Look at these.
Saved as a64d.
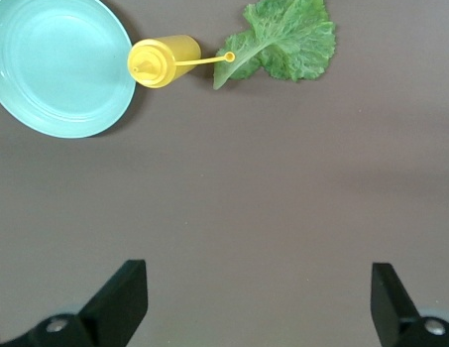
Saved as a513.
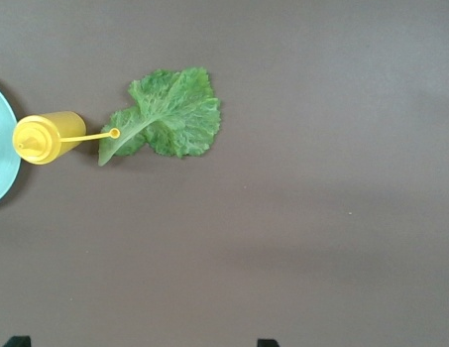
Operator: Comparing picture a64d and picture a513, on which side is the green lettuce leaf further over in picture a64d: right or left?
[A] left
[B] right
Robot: [B]
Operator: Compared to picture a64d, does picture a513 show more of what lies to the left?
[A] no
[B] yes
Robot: [A]
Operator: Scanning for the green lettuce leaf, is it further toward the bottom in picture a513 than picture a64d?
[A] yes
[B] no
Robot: [A]
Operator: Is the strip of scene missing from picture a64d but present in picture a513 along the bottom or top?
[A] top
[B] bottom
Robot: [A]
